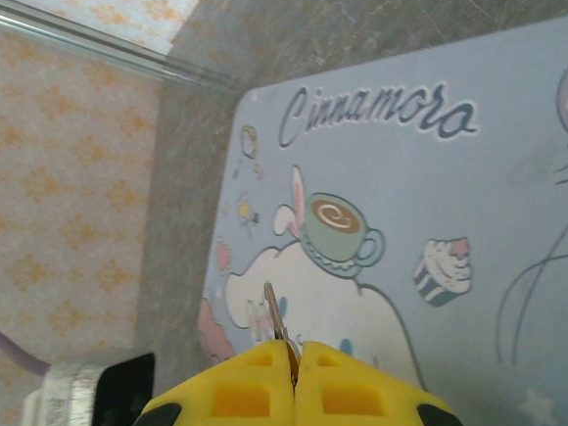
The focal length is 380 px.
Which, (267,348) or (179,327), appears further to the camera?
(179,327)

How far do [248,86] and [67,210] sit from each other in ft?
1.482

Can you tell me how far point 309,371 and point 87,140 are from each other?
714mm

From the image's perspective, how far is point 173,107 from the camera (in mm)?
592

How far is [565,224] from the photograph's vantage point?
11.0cm

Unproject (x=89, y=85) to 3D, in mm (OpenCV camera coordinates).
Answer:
(-343, -225, 688)

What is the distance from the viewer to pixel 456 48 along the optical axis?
0.569ft

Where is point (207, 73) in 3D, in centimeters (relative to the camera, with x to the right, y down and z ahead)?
(-9.5, -17.2, 47.8)

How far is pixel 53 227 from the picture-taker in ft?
2.103

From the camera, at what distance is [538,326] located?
0.112 meters

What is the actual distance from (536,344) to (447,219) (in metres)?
0.051

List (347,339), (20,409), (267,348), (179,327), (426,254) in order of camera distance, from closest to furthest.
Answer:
1. (267,348)
2. (426,254)
3. (347,339)
4. (179,327)
5. (20,409)

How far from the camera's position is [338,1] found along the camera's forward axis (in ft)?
0.855

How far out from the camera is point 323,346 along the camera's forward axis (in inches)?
3.39

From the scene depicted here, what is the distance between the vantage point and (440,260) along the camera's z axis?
0.143 m

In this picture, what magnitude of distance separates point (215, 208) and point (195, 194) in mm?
70

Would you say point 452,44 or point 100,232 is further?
point 100,232

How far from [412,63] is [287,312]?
16.7 cm

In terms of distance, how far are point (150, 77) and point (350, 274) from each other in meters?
0.693

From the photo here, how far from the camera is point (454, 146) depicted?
0.487 ft

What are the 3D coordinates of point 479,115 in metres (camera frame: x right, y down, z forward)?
(0.076, -0.038, 0.145)

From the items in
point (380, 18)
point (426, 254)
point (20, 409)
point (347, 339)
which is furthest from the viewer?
point (20, 409)

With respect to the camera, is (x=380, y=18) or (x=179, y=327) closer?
(x=380, y=18)
